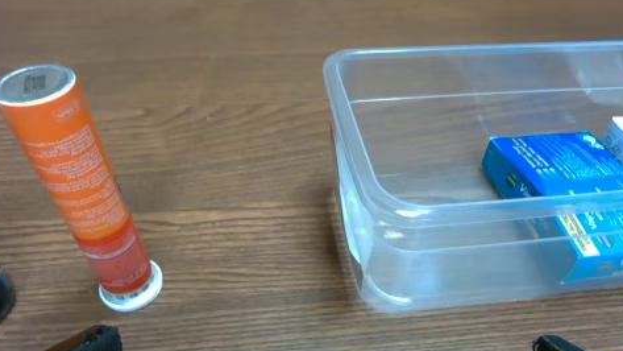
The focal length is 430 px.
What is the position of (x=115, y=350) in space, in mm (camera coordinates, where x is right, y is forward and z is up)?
(-43, 94, -39)

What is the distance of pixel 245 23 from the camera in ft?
1.639

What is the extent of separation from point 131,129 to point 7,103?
20.7 cm

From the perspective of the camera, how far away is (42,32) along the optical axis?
1.536ft

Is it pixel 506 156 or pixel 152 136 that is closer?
pixel 506 156

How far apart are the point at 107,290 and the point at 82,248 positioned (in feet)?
0.125

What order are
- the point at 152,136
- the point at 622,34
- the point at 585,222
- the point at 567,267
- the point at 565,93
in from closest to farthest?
the point at 585,222 < the point at 567,267 < the point at 565,93 < the point at 152,136 < the point at 622,34

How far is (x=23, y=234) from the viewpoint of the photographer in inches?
10.78

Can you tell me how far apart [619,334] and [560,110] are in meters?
0.153

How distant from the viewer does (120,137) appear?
0.346 meters

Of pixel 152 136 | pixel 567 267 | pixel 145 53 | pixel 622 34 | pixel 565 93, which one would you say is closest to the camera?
pixel 567 267

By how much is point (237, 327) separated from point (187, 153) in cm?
15.4

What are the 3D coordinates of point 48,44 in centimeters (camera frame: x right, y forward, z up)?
(-26.9, 45.0, 13.3)

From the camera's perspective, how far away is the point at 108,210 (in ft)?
0.624

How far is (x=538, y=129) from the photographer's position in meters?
0.312

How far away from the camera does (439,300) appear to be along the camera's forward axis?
0.234m

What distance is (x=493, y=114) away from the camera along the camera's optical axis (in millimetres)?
294

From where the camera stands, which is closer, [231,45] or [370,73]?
[370,73]

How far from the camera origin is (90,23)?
488mm

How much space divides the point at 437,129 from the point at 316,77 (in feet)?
0.526

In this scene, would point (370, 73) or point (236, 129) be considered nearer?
point (370, 73)

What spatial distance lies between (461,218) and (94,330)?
0.139 meters

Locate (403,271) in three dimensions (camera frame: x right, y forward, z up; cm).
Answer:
(4.5, 20.7, -4.7)
